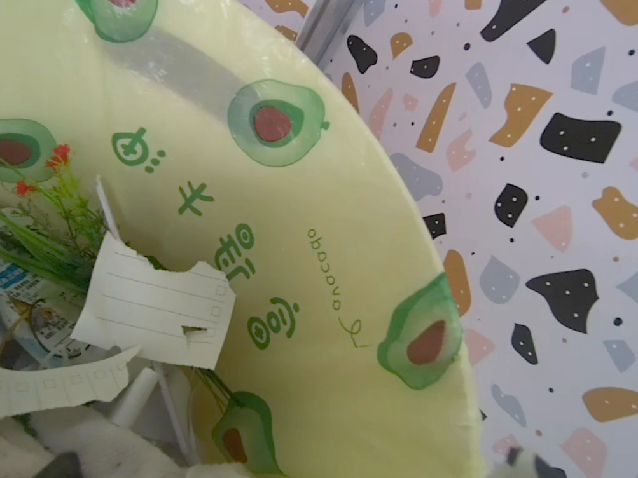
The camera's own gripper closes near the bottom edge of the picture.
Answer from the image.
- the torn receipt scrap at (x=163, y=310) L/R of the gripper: left
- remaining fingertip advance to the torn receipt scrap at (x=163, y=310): 4.3 inches
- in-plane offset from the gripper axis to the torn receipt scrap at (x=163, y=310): left 2.6 inches, down 1.5 inches
